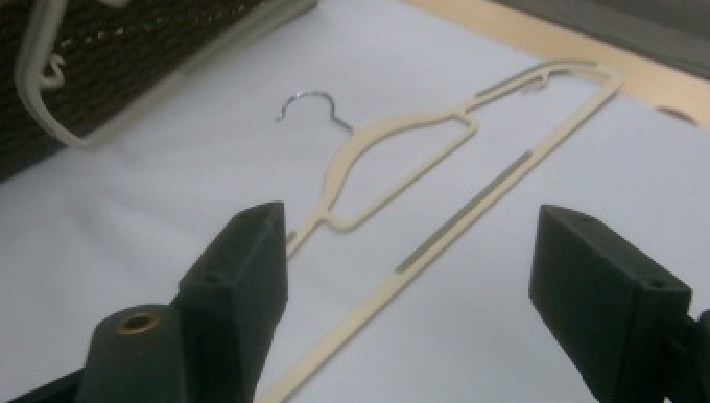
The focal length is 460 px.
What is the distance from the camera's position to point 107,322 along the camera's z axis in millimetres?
68

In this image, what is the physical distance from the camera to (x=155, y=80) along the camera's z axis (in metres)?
0.433

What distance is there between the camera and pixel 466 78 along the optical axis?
0.422 m

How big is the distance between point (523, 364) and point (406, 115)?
0.223 meters

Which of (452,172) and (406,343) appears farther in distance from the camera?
(452,172)

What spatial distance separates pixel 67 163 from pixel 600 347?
0.435m

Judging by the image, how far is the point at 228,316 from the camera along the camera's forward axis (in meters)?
0.070

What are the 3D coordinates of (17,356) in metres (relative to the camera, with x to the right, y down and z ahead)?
(-0.211, 0.097, 0.288)

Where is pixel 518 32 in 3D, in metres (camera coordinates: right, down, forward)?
(0.183, -0.188, 0.499)

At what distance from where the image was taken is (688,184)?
32.0 cm

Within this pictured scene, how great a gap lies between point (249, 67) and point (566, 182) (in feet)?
1.045

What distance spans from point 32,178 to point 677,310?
0.457 metres

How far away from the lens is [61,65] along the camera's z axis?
1.229 ft

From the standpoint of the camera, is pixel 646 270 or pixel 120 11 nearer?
pixel 646 270

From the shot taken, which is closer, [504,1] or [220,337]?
[220,337]

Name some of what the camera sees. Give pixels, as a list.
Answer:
- cream hanger (470, 211)

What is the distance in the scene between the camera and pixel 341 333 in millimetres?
275

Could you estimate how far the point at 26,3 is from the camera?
0.340 meters
